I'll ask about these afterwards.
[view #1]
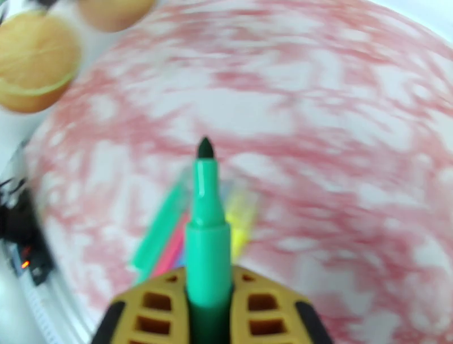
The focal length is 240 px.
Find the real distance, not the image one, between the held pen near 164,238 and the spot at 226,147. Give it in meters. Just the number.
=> 0.111
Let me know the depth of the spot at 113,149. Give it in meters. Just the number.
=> 0.305
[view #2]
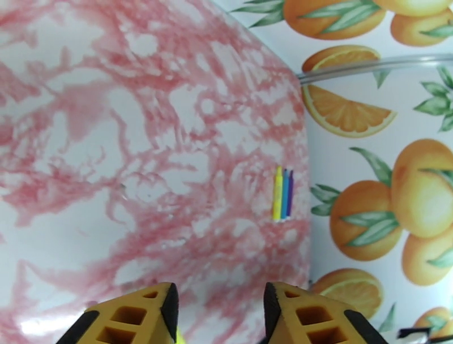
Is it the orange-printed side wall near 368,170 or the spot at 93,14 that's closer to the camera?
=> spot at 93,14
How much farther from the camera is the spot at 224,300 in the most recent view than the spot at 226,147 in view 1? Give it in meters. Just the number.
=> 0.101
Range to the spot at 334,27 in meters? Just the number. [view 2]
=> 0.472
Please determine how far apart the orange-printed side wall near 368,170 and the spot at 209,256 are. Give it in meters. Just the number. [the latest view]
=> 0.595
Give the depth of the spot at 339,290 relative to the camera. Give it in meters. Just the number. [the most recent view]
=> 0.685
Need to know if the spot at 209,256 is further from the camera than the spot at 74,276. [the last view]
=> Yes.
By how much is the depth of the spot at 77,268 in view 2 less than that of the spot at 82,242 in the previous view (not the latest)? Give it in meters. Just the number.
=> 0.074
